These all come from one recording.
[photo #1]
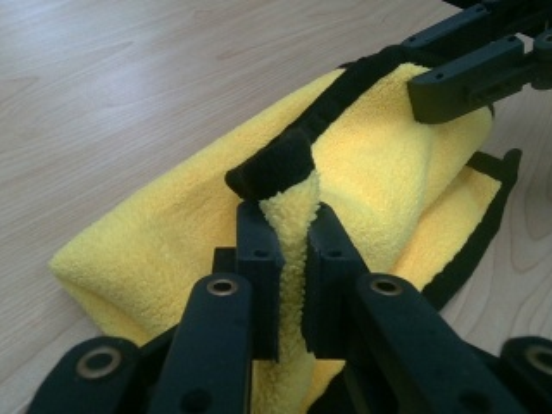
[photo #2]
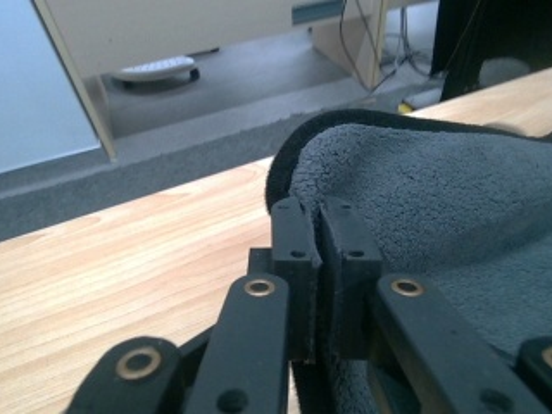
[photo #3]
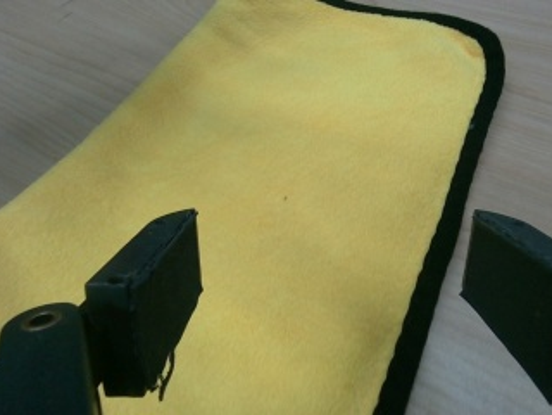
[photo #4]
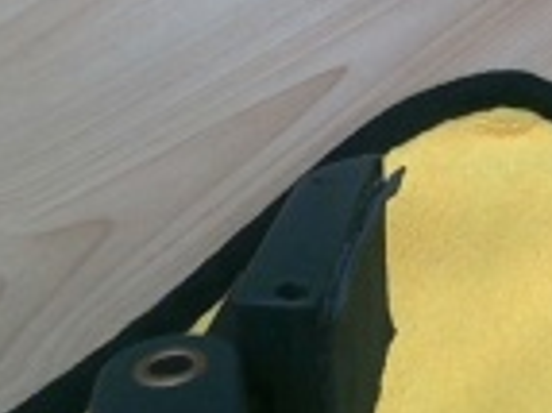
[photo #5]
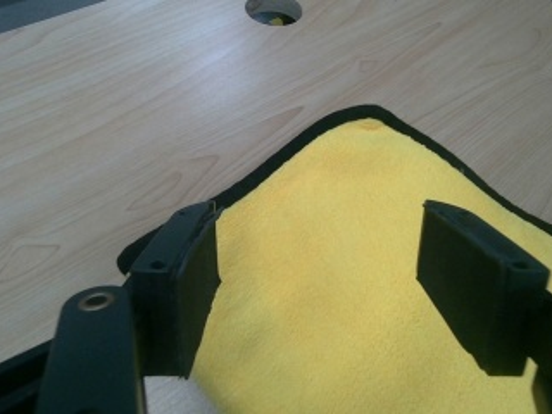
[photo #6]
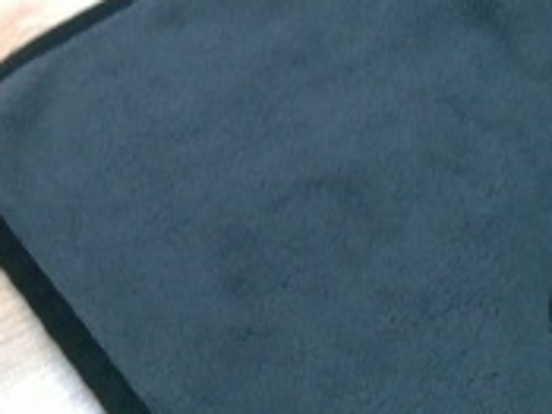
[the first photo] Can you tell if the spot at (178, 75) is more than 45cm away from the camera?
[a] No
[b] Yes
a

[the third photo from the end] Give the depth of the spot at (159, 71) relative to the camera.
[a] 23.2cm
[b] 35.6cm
a

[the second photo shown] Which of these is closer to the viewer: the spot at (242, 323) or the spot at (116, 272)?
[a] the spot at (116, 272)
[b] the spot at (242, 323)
b

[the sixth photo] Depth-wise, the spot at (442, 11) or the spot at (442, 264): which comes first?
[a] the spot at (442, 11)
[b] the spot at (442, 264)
b

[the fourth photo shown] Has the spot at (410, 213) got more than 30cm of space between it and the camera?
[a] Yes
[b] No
b

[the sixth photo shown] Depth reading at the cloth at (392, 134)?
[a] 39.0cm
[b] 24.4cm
b

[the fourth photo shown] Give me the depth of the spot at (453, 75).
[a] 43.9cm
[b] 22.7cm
b

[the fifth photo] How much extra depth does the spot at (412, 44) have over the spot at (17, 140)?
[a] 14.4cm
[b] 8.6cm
b

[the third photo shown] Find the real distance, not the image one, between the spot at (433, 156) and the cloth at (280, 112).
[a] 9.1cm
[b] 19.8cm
a

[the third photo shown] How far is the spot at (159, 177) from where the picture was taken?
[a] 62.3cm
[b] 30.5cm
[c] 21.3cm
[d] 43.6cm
c

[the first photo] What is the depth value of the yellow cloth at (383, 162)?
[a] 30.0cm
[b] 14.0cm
b

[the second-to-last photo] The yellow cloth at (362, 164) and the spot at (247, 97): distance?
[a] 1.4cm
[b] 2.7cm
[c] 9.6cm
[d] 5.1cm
c

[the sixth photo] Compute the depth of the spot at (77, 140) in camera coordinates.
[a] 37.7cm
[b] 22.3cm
b

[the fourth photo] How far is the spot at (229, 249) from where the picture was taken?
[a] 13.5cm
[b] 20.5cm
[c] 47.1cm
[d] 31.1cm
b

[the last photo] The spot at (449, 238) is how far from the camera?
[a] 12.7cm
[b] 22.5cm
b

